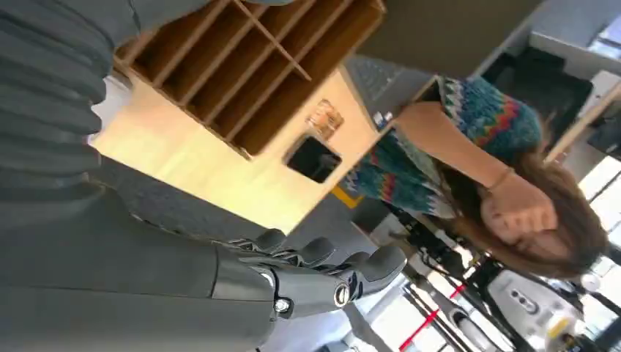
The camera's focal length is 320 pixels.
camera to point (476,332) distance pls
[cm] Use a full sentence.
Looking through the camera, point (476,332) is about 169.5 cm away.
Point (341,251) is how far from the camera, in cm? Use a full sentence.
The distance from the camera to point (341,251) is 318.4 cm.
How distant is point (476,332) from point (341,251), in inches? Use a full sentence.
Measured point to point, point (341,251) and point (476,332) are 63.1 in apart.
